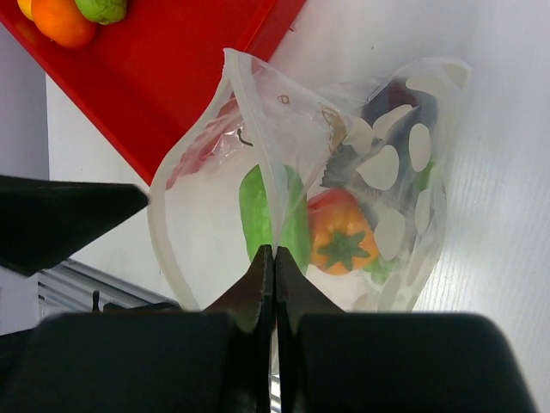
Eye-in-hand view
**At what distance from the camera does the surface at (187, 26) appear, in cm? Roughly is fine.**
43 centimetres

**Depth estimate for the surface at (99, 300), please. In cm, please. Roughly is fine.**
61 centimetres

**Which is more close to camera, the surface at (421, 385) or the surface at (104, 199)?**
The surface at (421, 385)

